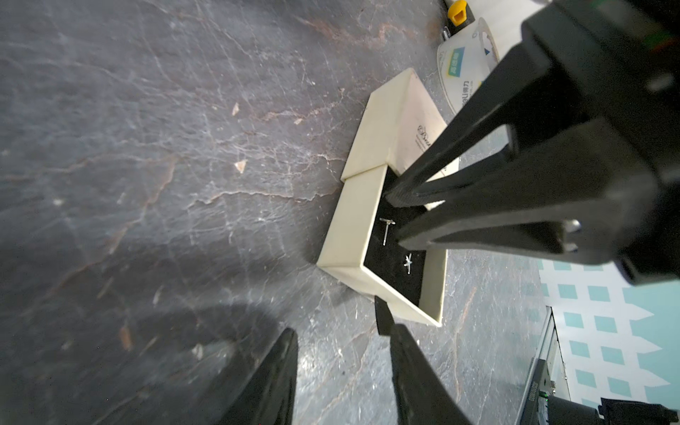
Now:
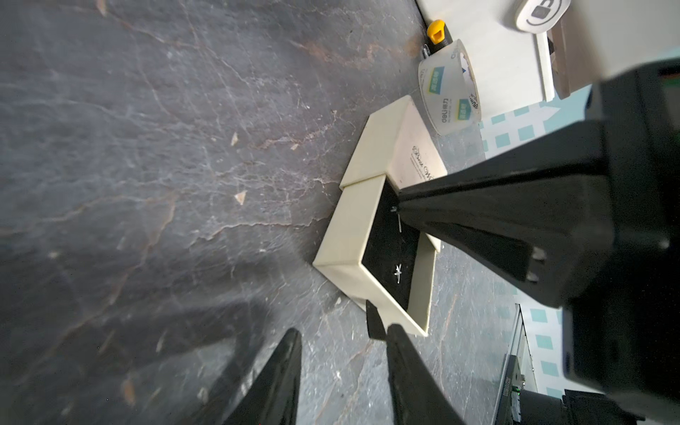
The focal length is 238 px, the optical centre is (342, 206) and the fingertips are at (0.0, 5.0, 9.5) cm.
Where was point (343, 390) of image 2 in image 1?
[345, 367]
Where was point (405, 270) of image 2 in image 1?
[416, 259]
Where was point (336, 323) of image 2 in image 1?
[338, 300]
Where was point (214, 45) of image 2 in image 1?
[217, 17]
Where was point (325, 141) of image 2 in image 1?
[331, 118]
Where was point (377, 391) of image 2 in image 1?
[381, 374]
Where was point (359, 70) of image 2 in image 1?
[370, 49]
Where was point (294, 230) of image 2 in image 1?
[296, 203]
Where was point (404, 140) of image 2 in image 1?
[407, 122]
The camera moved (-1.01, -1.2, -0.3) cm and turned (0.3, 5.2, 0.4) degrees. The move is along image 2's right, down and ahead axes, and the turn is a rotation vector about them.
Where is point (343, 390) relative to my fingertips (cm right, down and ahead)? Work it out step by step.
In image 1: (345, 367)
Lens distortion: small, but non-square pixels can throw off triangulation
Estimated depth ≈ 12.8 cm
Right of the camera ≈ 0.1 cm
Down from the camera ≈ 9.3 cm
From the fingertips = (right, down, depth) − fingertips = (0.1, 9.3, 12.8) − (0.0, 5.0, 9.5) = (0.1, 4.3, 3.3) cm
If I closed now, would that point be between the fingertips? no
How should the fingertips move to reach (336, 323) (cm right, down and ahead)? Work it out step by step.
In image 1: (338, 300)
Lens distortion: small
With the camera's turn undone = (338, 300) rotated by (-0.3, -5.2, -0.4) degrees = (317, 302)
Disparity in y = 302 − 323 = -21 px
Pixels from centre = 302 − 206 = 96 px
Depth = (focal length × move down − pixels from centre × move ahead) / disparity = (238 × (-1.2) − 96 × (-0.3)) / (-21) = (-285.6 − (-28.8)) / (-21) = -256.8 / (-21) = 12.2 cm
Right of the camera ≈ -0.3 cm
Down from the camera ≈ 5.6 cm
From the fingertips = (right, down, depth) − fingertips = (-0.3, 5.6, 12.2) − (0.0, 5.0, 9.5) = (-0.3, 0.6, 2.7) cm
If I closed now, would that point be between the fingertips? no
